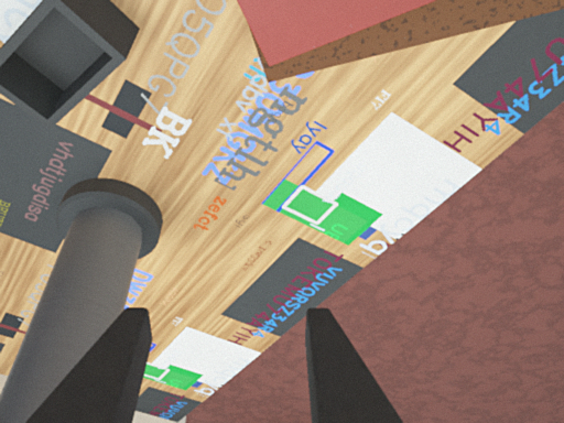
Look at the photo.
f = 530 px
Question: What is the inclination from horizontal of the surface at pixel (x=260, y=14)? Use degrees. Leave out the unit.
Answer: 0

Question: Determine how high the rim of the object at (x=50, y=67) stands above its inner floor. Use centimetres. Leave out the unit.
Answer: 3.7

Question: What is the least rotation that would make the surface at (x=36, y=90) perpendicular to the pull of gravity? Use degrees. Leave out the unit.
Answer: 90

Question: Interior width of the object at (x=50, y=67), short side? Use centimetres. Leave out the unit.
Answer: 4.2

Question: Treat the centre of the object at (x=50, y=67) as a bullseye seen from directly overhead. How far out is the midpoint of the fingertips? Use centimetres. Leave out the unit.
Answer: 13.5

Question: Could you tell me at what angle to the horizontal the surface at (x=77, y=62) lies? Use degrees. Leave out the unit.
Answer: 0

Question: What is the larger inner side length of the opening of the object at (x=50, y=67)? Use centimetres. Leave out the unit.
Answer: 7.1

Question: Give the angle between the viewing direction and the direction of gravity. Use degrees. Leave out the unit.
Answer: 44

